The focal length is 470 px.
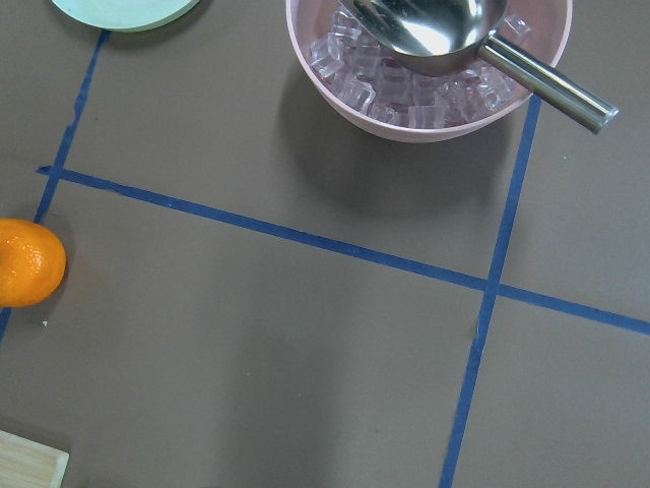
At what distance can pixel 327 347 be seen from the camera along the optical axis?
39.3 cm

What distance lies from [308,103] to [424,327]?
0.726 ft

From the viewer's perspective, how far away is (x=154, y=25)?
43.2 centimetres

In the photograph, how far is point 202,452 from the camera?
38.8 centimetres

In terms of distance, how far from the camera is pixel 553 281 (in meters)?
0.389

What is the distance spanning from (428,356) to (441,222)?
0.113 meters

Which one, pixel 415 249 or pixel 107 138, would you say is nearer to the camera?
pixel 415 249

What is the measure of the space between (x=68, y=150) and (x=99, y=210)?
2.56 inches

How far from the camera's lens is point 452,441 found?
14.85 inches

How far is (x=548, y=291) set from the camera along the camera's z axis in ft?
1.275

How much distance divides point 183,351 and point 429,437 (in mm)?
215

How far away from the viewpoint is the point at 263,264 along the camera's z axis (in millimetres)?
405

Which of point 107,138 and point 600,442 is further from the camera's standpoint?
point 107,138

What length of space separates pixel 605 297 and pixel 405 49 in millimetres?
257

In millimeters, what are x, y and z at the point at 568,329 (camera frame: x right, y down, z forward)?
(198, 71, 383)

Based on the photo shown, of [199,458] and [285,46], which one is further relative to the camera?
[285,46]

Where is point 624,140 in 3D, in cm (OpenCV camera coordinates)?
(25.5, -8.7, 40.2)

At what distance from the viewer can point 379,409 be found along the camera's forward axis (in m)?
0.384

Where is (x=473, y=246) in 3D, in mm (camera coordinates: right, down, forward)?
(125, 3, 397)

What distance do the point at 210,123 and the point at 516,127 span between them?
271 mm

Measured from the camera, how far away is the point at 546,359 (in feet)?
1.251
